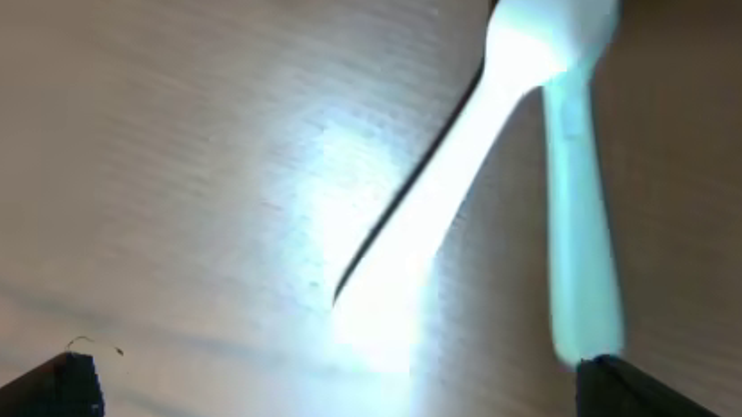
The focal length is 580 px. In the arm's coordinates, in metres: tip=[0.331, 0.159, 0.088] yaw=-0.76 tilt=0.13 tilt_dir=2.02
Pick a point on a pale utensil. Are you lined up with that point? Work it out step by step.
Pale utensil: pixel (551, 17)
Spot straight below the gripper: (362, 162)
Gap right in the picture ≈ 0.047 m
Gap up in the picture ≈ 0.049 m
Picture right, in the arm's axes = (cos(yaw), sin(yaw)) = (cos(-0.76), sin(-0.76)) = (0.725, -0.689)
Picture up, in the arm's axes = (-sin(yaw), cos(yaw)) = (0.689, 0.725)
Move = gap right × picture right + gap up × picture up = 0.047 × (0.725, -0.689) + 0.049 × (0.689, 0.725) = (0.068, 0.003) m
Target = tip + move = (0.331, 0.159) + (0.068, 0.003) = (0.399, 0.162) m
Distance to move = √(0.068² + 0.003²) = 0.068 m
Lined up (within 0.02 m)? 0.068 ≥ 0.02, so no
